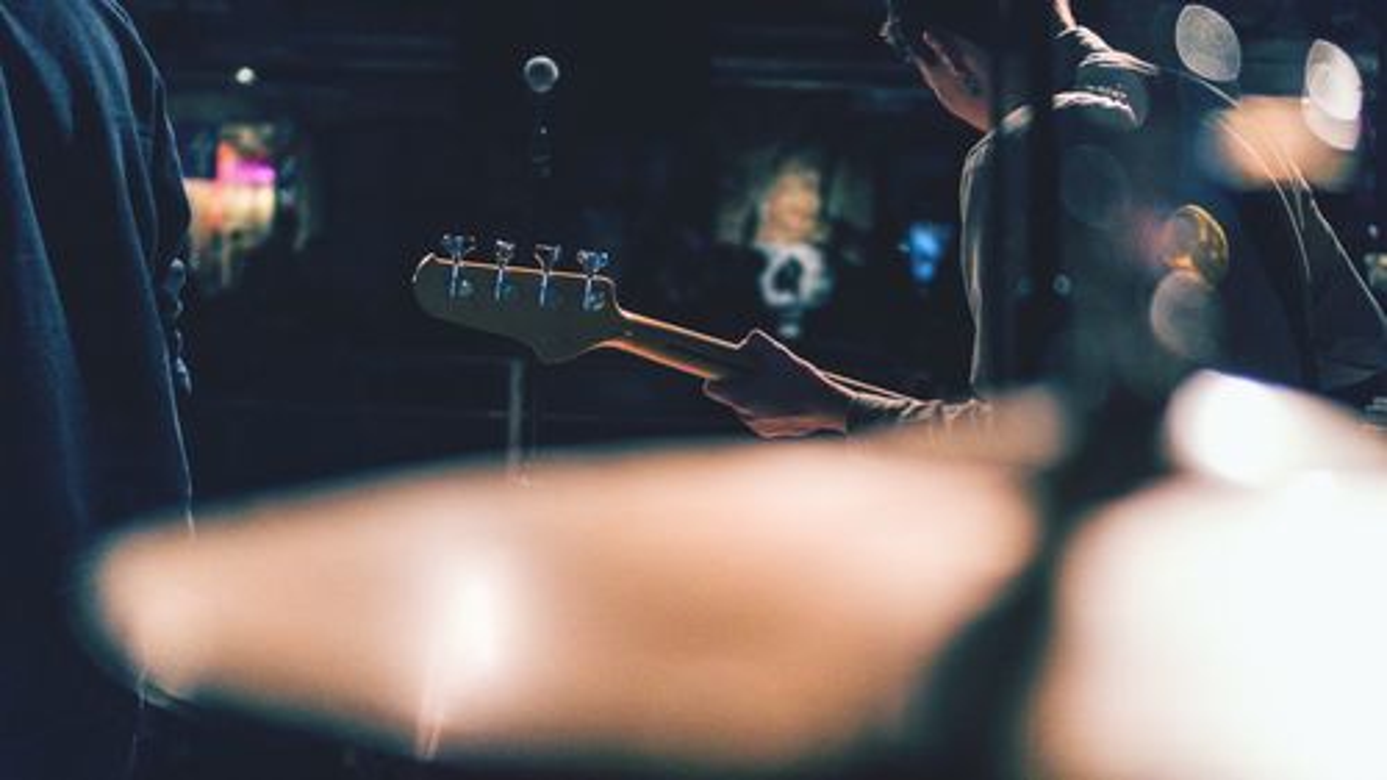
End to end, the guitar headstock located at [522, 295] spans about 0.21 metres.
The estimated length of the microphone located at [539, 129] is 0.18 metres.
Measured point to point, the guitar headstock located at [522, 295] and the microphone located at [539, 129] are 1.01 metres apart.
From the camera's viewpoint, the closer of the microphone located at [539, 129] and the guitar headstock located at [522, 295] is the guitar headstock.
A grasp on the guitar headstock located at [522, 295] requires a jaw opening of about 0.09 metres.
